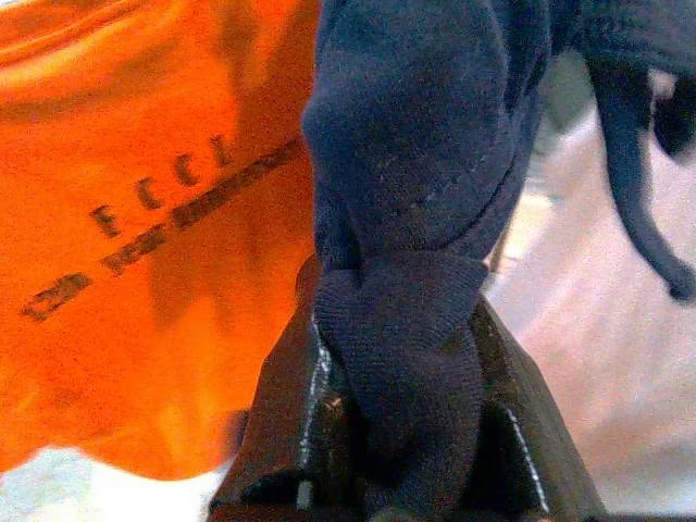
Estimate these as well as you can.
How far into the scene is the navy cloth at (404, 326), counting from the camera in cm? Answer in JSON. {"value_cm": 6.0}
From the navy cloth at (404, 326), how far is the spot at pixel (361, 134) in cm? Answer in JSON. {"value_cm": 2.9}
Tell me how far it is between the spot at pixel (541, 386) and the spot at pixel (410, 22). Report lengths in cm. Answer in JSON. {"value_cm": 5.7}
